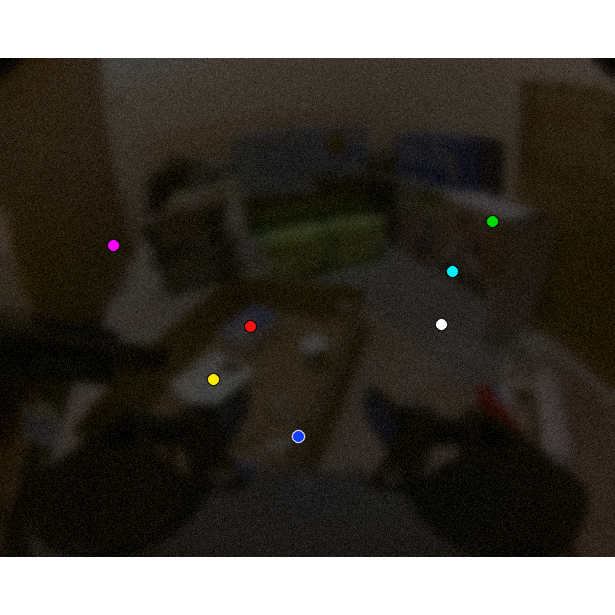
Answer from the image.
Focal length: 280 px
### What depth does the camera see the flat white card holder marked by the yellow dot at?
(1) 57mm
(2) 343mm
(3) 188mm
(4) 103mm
(2) 343mm

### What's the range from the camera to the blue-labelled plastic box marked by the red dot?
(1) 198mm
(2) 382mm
(2) 382mm

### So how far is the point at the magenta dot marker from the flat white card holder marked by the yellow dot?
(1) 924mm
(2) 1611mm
(2) 1611mm

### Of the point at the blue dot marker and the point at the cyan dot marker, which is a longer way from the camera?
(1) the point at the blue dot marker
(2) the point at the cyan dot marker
(2) the point at the cyan dot marker

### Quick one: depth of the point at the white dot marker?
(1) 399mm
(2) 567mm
(1) 399mm

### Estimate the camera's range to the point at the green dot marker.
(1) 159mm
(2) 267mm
(2) 267mm

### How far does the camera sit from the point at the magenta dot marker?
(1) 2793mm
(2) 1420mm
(2) 1420mm

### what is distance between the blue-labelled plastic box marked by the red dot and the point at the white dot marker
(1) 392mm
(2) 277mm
(2) 277mm

